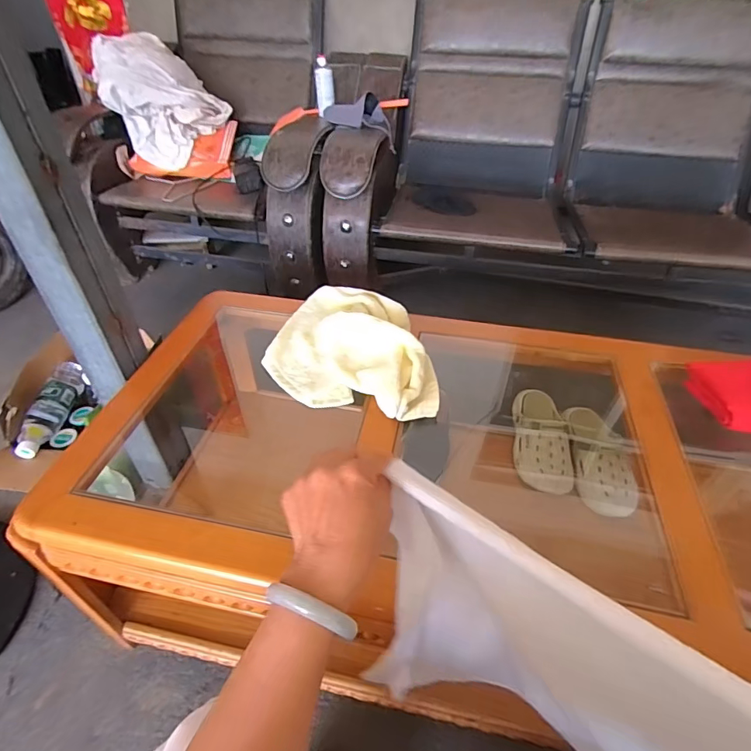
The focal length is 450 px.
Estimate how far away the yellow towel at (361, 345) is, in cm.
78.1
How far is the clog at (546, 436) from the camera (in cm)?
99.3
